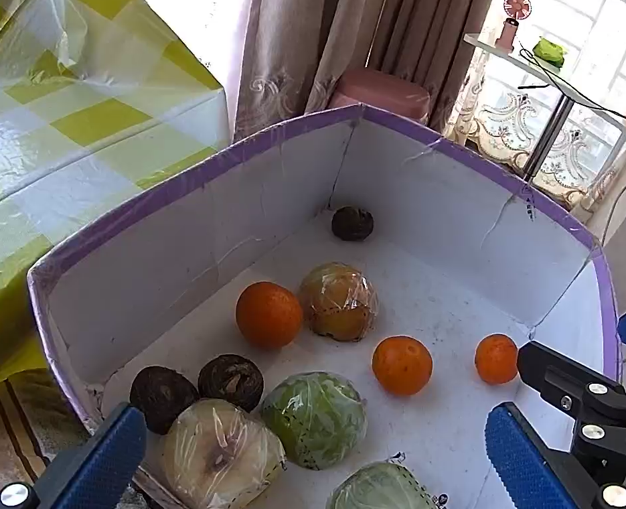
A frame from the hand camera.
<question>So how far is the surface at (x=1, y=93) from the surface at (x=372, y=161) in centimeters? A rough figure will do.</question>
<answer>35</answer>
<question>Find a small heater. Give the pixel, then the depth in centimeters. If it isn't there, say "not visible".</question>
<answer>not visible</answer>
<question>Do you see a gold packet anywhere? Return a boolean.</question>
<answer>false</answer>
